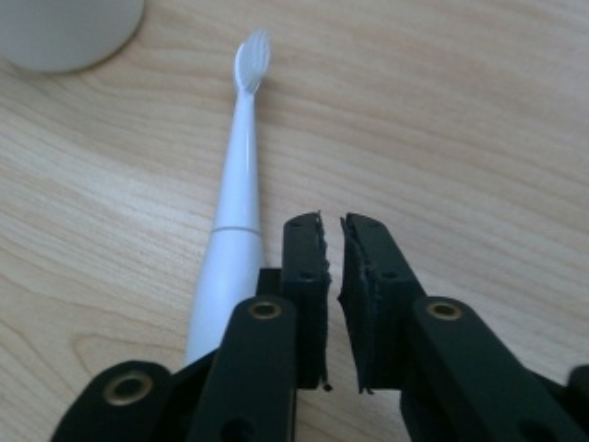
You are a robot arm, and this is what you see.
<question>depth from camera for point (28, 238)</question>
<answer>147 mm.</answer>
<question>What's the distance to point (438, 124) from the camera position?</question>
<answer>156 mm.</answer>
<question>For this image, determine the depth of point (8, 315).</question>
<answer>136 mm.</answer>
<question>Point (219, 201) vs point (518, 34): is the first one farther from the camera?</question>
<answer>No.</answer>
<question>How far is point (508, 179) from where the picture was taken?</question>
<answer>145 mm.</answer>
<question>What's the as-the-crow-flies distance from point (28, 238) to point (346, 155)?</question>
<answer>123 mm.</answer>
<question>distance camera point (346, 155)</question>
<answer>153 mm.</answer>
